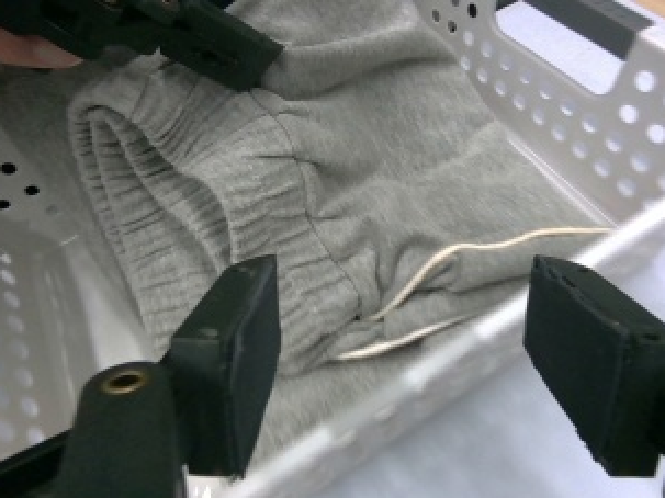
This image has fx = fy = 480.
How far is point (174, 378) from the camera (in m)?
0.071
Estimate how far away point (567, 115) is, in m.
0.228
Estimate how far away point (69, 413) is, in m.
0.210
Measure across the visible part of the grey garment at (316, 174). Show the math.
Actual size ~ 19.0 cm
Edge pixels: (122, 262), (480, 101)
Size in pixels = sqrt((480 - 122)**2 + (262 - 101)**2) = 393 px
